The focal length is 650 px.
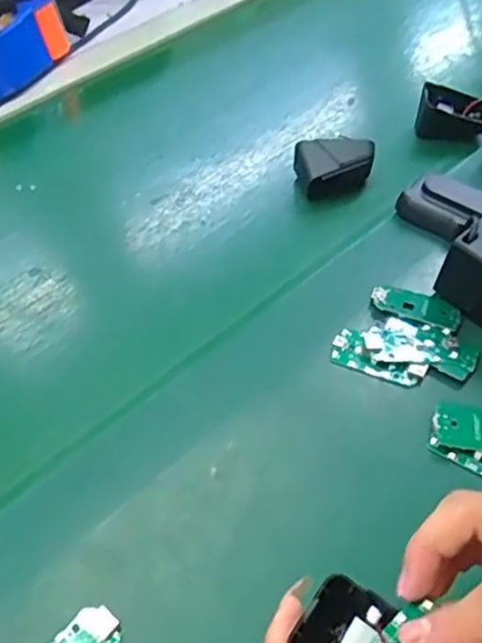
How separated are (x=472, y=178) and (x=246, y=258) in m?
0.219

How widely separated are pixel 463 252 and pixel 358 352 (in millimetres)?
99

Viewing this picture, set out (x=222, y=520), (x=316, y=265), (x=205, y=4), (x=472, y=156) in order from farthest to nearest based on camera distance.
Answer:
(x=205, y=4)
(x=472, y=156)
(x=316, y=265)
(x=222, y=520)

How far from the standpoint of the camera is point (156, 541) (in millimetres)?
375

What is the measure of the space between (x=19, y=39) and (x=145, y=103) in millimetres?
153

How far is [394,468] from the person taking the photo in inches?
16.01

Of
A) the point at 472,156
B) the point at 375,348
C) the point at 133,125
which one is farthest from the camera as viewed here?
the point at 133,125

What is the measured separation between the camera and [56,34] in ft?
2.400

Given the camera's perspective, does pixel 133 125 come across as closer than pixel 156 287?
No

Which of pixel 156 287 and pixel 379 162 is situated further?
pixel 379 162

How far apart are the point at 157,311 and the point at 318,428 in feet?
0.618

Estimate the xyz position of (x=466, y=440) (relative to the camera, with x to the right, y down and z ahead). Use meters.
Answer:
(0.140, 0.074, 0.410)

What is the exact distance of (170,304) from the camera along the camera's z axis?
54.2cm

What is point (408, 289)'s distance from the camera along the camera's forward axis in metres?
0.506

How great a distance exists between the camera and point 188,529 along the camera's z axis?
1.251 feet

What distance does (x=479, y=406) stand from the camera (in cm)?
42.9

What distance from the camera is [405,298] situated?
1.588 ft

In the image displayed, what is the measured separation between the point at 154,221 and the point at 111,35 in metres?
0.380

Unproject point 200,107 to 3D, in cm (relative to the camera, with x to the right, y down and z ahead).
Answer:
(-4.6, -23.9, 72.1)

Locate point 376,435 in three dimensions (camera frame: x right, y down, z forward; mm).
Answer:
(87, 73, 420)

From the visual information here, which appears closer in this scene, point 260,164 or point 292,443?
point 292,443

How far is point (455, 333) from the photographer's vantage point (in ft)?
1.517

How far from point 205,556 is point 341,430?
0.117 meters
